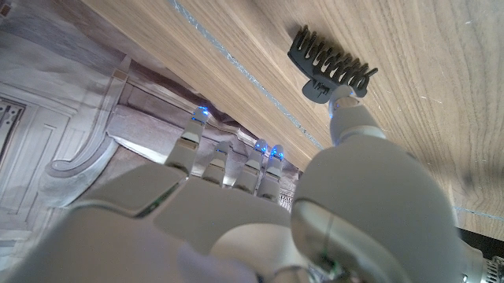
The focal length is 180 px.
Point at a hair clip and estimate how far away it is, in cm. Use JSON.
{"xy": [329, 70], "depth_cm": 21.4}
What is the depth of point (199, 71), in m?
0.430
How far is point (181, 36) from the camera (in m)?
0.336
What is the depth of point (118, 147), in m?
0.435
